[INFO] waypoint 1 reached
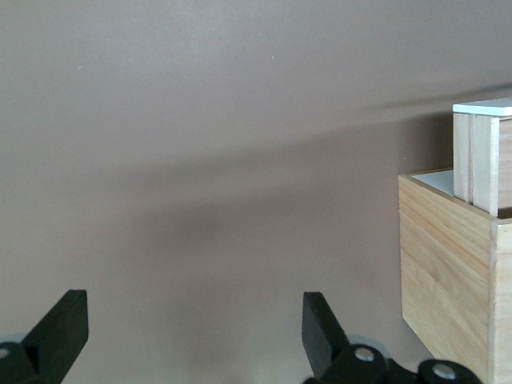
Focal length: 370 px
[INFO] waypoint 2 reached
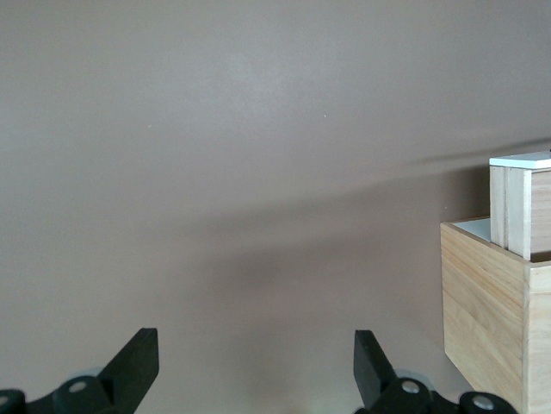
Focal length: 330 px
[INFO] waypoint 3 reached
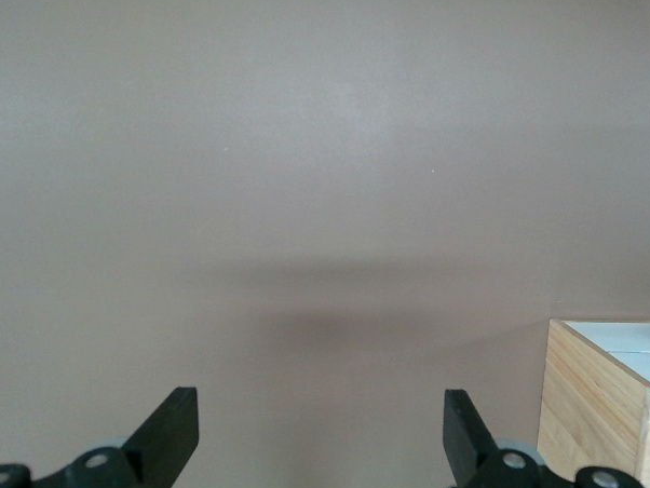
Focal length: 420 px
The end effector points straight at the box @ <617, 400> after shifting 0.291 metres to the right and 0.129 metres down.
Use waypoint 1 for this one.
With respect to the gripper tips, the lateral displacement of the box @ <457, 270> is 0.299 metres to the right.
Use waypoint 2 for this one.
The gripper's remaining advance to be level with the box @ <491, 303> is 0.277 metres.
